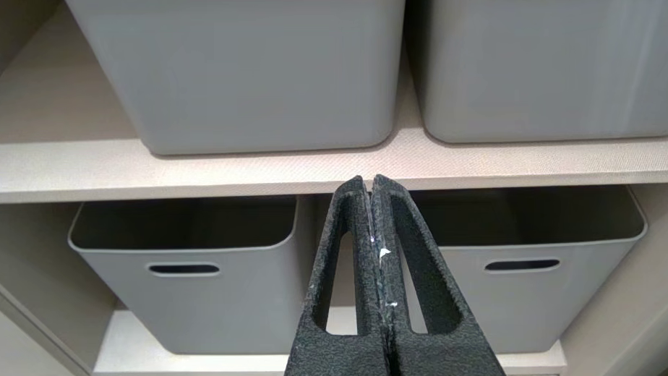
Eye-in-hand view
Given 100 centimetres, is the spot at <65, 100> nearer the camera than that?
Answer: Yep.
Guess how far the spot at <120, 21> is from the lens.
Answer: The spot at <120, 21> sits about 32 centimetres away.
What's the depth of the spot at <171, 3> in this frame?
Answer: Roughly 31 centimetres.
How far off is the spot at <638, 55> from whoever took this picture?
Answer: Somewhere near 34 centimetres.
How far from the camera would you say the spot at <280, 74> is?
Answer: I'd estimate 35 centimetres.
Camera-to-spot at <333, 83> range?
Answer: 36 centimetres or so.
What is the distance between the camera and the spot at <187, 97>?
Answer: Close to 37 centimetres.
